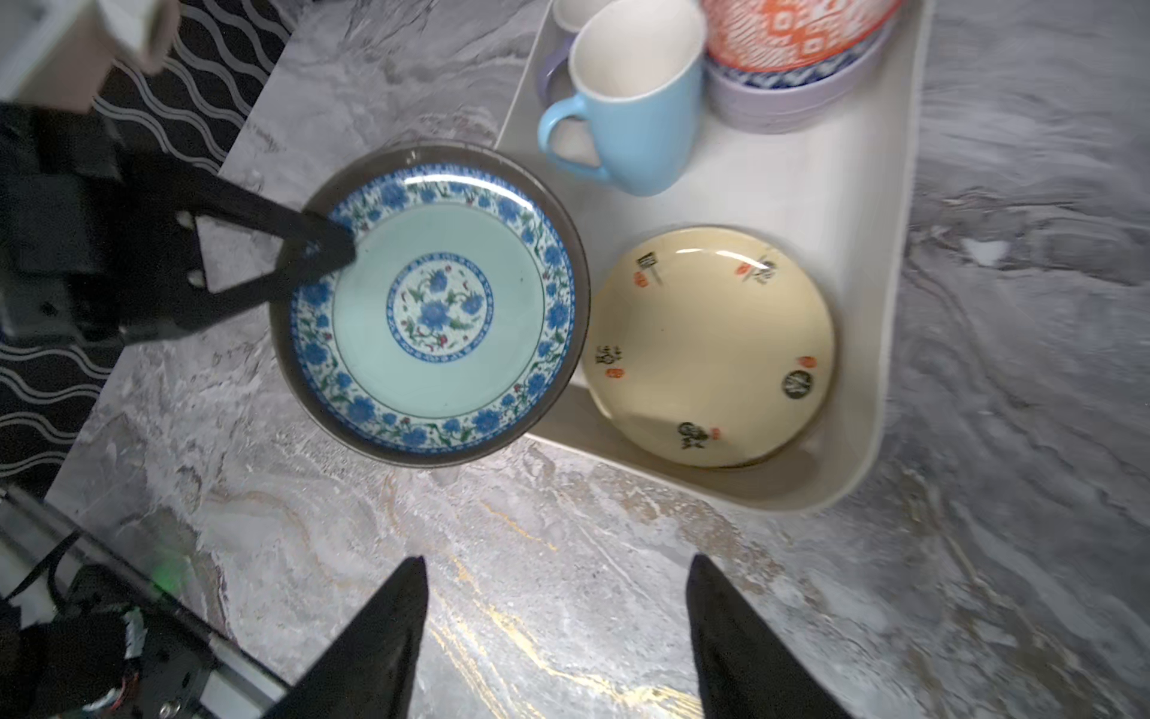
Seen from the camera, the light-blue mug @ 636,51 lies at a depth of 28cm.
The span of the blue floral plate @ 429,348 from edge to edge is 13cm.
The orange-patterned bowl @ 764,36 sits 24cm from the camera.
